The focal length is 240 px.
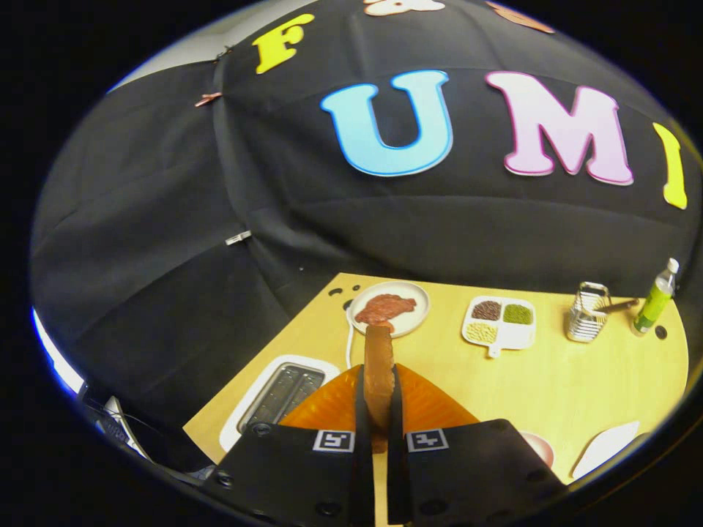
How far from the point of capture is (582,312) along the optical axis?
28.8cm

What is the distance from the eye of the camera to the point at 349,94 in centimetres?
47.8

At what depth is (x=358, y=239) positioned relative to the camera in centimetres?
74.3

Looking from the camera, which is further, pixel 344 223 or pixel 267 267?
pixel 267 267

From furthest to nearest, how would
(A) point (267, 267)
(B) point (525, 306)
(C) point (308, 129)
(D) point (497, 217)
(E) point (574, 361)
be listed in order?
(A) point (267, 267) → (C) point (308, 129) → (D) point (497, 217) → (B) point (525, 306) → (E) point (574, 361)

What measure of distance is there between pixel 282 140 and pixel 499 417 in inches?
37.73

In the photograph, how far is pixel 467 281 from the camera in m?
0.62

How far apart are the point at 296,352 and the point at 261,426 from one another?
0.49 m

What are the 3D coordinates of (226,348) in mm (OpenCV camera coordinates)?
(-494, 364, 784)

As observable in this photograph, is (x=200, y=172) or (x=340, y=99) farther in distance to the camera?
(x=200, y=172)

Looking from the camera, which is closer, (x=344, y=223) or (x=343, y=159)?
(x=343, y=159)

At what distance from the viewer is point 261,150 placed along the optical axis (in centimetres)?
72.5

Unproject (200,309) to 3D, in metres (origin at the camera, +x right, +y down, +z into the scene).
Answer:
(-0.547, 0.176, 0.722)

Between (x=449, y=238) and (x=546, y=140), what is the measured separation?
0.39 metres

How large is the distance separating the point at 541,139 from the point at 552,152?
41 millimetres

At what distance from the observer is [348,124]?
0.53 m

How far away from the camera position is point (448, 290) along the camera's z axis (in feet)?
1.97

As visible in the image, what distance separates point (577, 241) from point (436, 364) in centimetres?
48.2

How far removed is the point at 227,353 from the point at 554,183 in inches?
46.85

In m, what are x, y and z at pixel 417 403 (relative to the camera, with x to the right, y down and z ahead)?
(0.028, 0.074, 0.090)

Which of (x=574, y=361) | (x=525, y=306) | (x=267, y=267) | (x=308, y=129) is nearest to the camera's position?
(x=574, y=361)

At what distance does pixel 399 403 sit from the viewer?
3.56 inches

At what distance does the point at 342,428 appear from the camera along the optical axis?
0.240 ft
